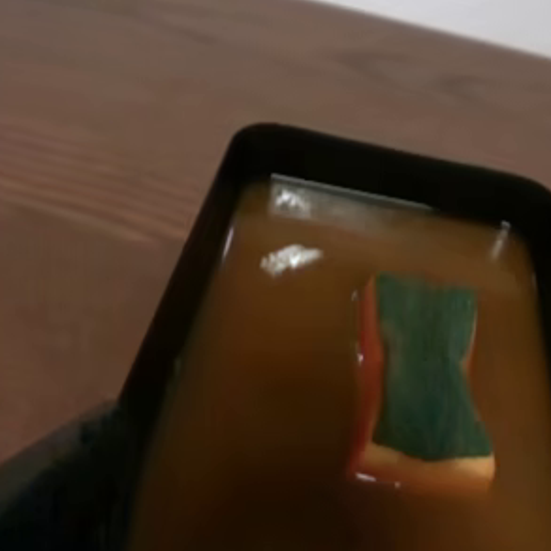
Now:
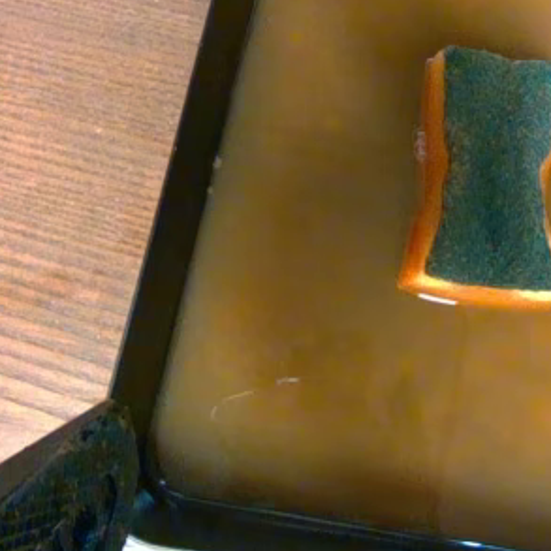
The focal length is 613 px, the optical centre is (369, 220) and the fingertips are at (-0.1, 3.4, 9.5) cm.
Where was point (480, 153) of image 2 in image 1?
[411, 350]
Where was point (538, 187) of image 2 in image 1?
[462, 374]
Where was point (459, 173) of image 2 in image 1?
[395, 363]
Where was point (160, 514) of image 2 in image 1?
out of view
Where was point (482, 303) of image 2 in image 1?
[425, 483]
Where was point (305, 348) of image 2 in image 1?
[257, 537]
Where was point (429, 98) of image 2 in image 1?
[364, 312]
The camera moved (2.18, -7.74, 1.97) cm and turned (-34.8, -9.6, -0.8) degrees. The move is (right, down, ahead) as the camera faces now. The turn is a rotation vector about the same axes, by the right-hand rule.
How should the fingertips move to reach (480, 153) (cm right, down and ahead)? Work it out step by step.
Match in image 1: (411, 350)
Lens distortion: small
With the camera's turn undone = (411, 350) rotated by (34.8, 9.6, 0.8) degrees = (527, -39)
Shift in y = -39 - 153 = -192 px
Pixels from centre = -39 - 220 = -259 px
Depth = (focal length × move down - pixels from centre × move ahead) / shift = (613 × (-7.74) - (-259) × 1.97) / (-192) = (-4744.62 - (-510.23)) / (-192) = -4234.39 / (-192) = 22.1 cm
Right of the camera = (x - centre x) × depth / focal length = (480 - 369) × 22.1 / 613 = 4.0 cm
Down from the camera = (y - centre y) × depth / focal length = (153 - 220) × 22.1 / 613 = -2.4 cm
Offset = (right, down, depth) - fingertips = (4.0, -2.4, 22.1) - (-0.1, 3.4, 9.5) = (4.1, -5.8, 12.6) cm
If I closed now, would that point be between the fingertips? no
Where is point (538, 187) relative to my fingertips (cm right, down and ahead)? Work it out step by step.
Match in image 1: (462, 374)
Lens distortion: small
With the camera's turn undone = (462, 374) rotated by (34.8, 9.6, 0.8) degrees = (580, -12)
Shift in y = -12 - 187 = -199 px
Pixels from centre = -12 - 220 = -232 px
Depth = (focal length × move down - pixels from centre × move ahead) / shift = (613 × (-7.74) - (-232) × 1.97) / (-199) = (-4744.62 - (-457.04)) / (-199) = -4287.58 / (-199) = 21.5 cm
Right of the camera = (x - centre x) × depth / focal length = (538 - 369) × 21.5 / 613 = 5.9 cm
Down from the camera = (y - centre y) × depth / focal length = (187 - 220) × 21.5 / 613 = -1.2 cm
Offset = (right, down, depth) - fingertips = (5.9, -1.2, 21.5) - (-0.1, 3.4, 9.5) = (6.0, -4.6, 12.0) cm
If I closed now, would that point be between the fingertips? no
